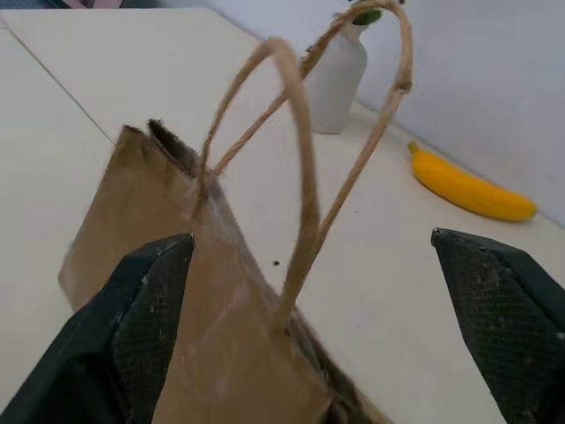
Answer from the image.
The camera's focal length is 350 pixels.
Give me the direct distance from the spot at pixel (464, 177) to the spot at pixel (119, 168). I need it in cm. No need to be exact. Approximately 42cm
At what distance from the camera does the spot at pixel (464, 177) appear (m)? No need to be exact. Approximately 0.45m
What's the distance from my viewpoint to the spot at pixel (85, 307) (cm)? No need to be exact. Approximately 7cm
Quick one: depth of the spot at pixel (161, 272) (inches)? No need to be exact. Approximately 3in
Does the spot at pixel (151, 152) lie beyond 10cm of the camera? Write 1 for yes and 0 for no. 1
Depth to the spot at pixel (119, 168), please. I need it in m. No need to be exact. Approximately 0.18m
